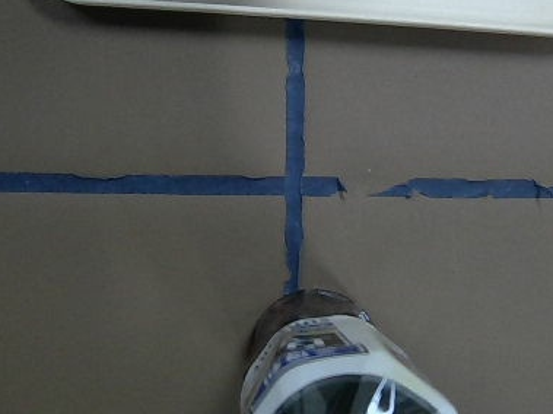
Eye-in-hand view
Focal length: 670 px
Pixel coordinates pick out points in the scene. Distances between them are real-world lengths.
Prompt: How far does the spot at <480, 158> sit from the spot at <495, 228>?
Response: Estimated: 0.037 meters.

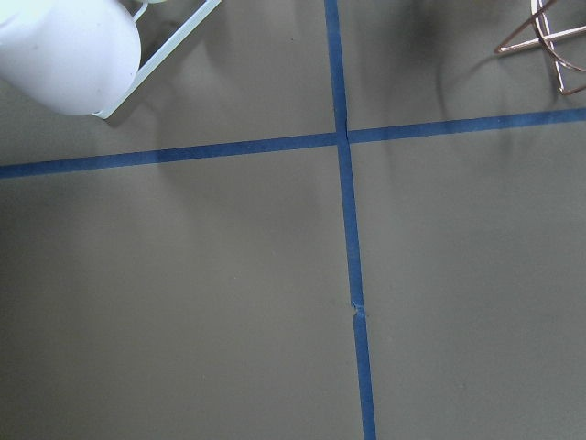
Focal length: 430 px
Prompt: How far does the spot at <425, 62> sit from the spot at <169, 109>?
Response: Estimated: 0.200 meters.

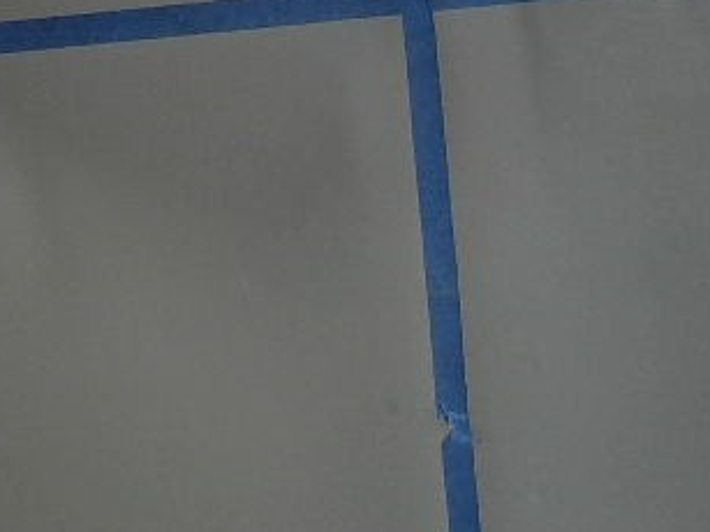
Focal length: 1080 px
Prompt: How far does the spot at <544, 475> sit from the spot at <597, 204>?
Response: Estimated: 0.087 meters.

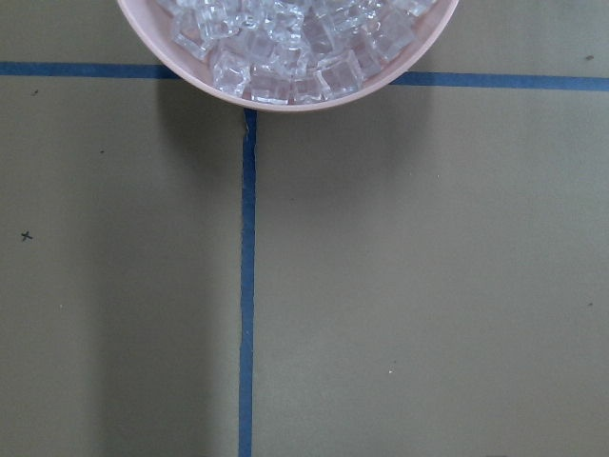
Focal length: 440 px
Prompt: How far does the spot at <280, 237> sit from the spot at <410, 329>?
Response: Estimated: 0.129 meters.

